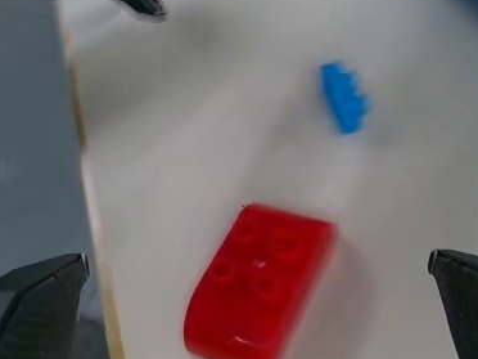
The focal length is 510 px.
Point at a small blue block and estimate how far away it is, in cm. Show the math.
Location: (348, 104)
Opposite edges: (330, 63), (360, 129)
Apparent span = sqrt((360 - 330)^2 + (129 - 63)^2) = 72 px
Physical span ≈ 3.1 cm
Distance from the camera = focal length * physical span / apparent span = 510 * 3.1 / 72 = 22.0 cm
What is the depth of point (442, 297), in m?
0.10
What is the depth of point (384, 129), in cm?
21.9
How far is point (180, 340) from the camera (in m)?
0.19
